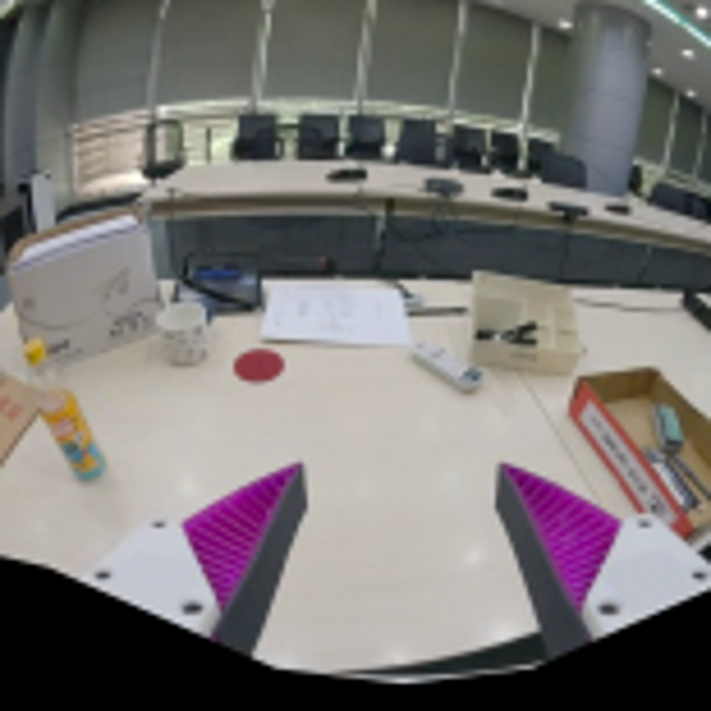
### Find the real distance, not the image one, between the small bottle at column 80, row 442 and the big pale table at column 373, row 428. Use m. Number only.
0.43

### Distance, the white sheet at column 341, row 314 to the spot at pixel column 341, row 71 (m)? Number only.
4.96

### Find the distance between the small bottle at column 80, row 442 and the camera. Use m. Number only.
0.42

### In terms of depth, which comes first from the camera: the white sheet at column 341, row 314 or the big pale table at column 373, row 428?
big pale table

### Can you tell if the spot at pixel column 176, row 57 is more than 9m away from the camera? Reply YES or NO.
NO

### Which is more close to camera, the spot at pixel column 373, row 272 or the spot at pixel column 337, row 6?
spot at pixel column 373, row 272

